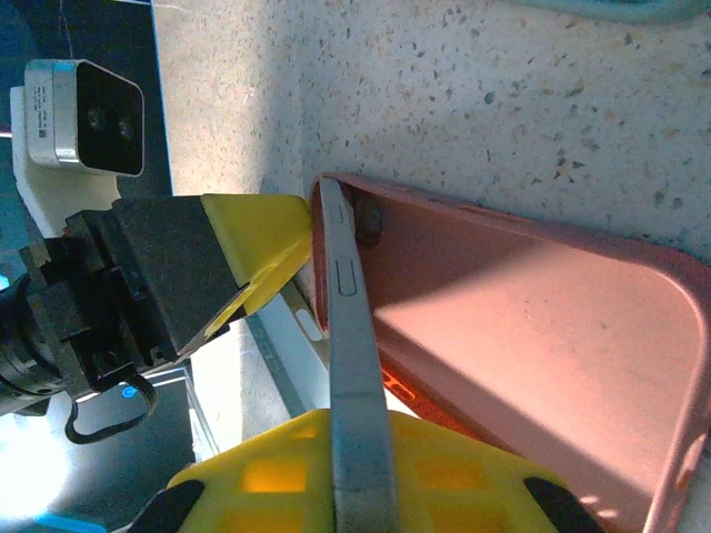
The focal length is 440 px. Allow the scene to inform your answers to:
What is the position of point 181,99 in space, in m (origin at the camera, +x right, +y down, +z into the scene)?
(-0.174, -0.170, 0.429)

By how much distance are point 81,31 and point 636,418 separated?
656 mm

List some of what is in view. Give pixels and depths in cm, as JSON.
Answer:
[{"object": "slim silver-edged phone", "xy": [348, 333], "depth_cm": 8.2}]

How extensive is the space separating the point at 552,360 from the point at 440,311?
0.040m

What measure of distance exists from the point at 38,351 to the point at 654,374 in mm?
218

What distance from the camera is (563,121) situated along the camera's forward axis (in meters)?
0.097

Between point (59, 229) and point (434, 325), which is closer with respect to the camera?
point (434, 325)

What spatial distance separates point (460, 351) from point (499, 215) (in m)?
0.045

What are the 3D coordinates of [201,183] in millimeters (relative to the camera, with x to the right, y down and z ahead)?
(-147, -82, 410)

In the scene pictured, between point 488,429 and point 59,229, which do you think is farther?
point 59,229

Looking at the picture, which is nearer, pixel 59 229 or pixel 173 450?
pixel 59 229

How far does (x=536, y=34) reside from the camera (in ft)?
0.326

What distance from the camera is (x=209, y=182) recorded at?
1.245 ft

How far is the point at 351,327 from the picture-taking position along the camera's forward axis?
8.4cm

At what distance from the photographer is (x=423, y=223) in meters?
0.138

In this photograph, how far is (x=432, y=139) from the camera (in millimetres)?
134

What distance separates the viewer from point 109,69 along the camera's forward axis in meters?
0.540

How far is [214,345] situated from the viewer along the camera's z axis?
47.2 centimetres
